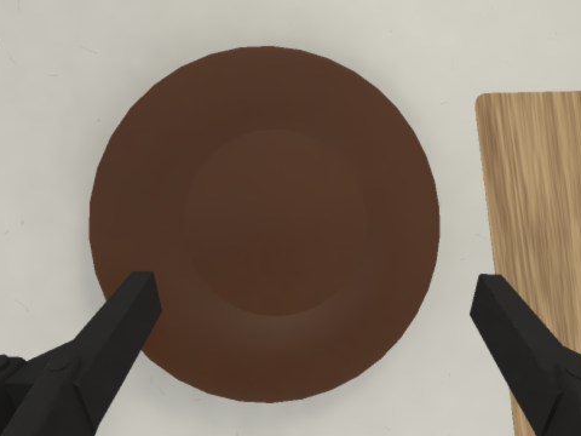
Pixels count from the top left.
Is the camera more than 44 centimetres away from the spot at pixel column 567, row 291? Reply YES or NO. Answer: NO
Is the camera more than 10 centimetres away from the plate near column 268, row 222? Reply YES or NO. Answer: YES
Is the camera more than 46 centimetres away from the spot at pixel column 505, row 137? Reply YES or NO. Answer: NO
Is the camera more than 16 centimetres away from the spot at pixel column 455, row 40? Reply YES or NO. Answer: YES
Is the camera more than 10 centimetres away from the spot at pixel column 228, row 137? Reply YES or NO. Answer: YES
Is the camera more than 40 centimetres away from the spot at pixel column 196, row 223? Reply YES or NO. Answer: NO
